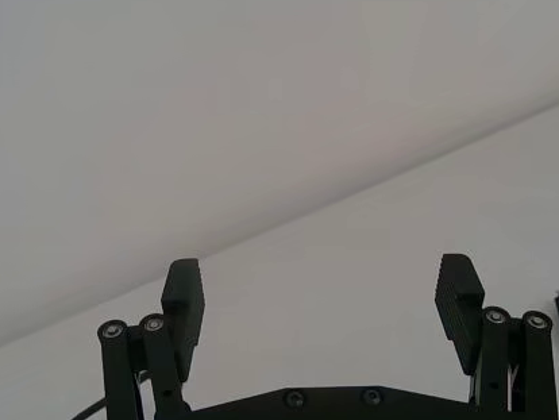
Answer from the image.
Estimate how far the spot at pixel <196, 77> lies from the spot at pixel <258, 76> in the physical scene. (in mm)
roughly 54 mm

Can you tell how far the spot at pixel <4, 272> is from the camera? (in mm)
roughly 414 mm

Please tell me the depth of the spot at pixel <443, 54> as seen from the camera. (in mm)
roughly 528 mm

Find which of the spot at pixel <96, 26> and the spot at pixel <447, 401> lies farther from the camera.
the spot at pixel <96, 26>

